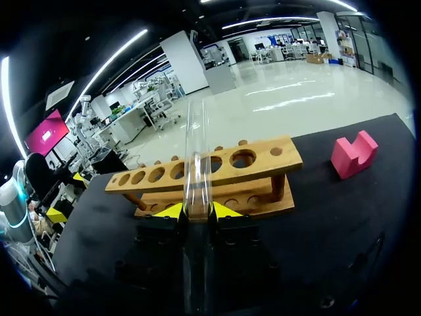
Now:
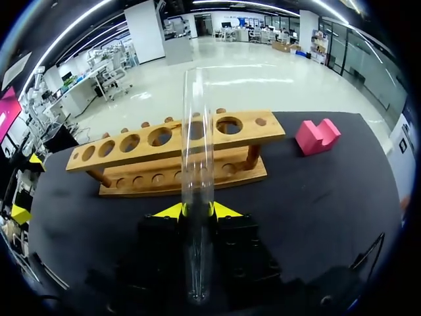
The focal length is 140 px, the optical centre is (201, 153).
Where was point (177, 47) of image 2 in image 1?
[218, 75]
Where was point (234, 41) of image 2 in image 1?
[271, 62]
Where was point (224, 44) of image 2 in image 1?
[263, 67]
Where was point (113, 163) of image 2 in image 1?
[143, 190]
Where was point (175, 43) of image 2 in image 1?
[215, 71]
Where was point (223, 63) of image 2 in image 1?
[265, 87]
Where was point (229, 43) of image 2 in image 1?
[266, 64]
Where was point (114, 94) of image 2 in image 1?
[163, 124]
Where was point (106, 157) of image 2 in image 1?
[137, 185]
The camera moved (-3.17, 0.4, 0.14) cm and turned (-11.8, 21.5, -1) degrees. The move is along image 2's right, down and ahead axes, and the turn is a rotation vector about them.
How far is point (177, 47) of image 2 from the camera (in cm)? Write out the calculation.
Match in image 1: (218, 75)
Lens distortion: too large to triangulate
Depth ≈ 261.7 cm
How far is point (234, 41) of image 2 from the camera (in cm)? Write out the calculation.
Match in image 1: (271, 62)
Lens distortion: too large to triangulate
Depth ≈ 412.9 cm
